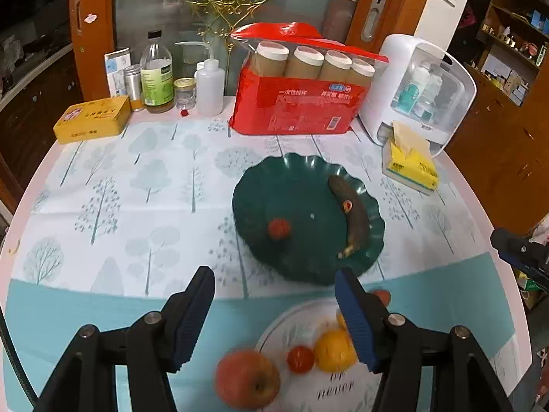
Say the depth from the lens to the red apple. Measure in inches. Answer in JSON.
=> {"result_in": 7.2}
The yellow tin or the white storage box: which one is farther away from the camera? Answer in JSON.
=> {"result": "white storage box"}
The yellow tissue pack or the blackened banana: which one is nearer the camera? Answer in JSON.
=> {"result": "blackened banana"}
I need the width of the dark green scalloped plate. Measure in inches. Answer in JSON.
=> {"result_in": 9.5}
